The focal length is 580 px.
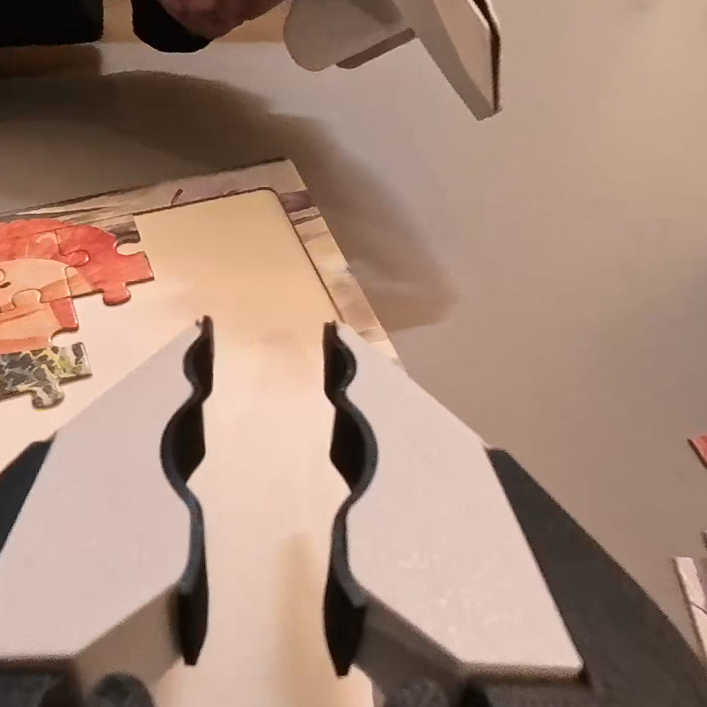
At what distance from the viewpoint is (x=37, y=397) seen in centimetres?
18.0

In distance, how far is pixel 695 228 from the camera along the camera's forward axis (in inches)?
11.39

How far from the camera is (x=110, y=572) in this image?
2.65 inches

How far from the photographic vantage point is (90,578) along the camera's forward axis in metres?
0.07

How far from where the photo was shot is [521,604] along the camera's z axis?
0.234ft

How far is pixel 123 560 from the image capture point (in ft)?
0.23

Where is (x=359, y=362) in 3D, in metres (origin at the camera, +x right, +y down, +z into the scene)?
(0.000, 0.002, 0.116)

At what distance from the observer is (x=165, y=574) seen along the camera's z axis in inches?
2.68

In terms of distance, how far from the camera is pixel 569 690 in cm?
6.3

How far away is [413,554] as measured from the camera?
2.98 inches
